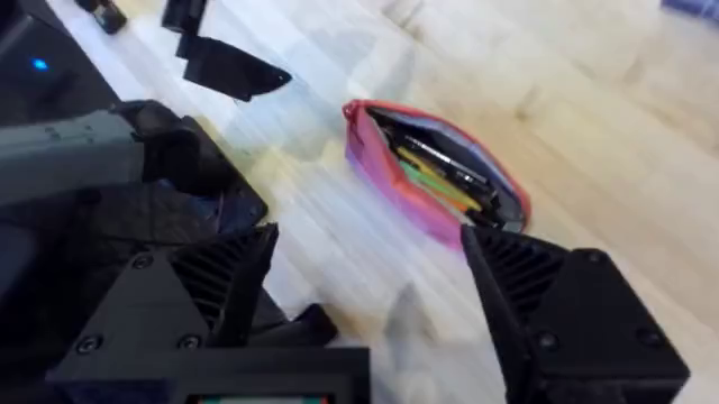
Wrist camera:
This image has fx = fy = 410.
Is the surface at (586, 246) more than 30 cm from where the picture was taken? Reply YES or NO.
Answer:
YES
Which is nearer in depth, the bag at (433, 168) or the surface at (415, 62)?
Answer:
bag at (433, 168)
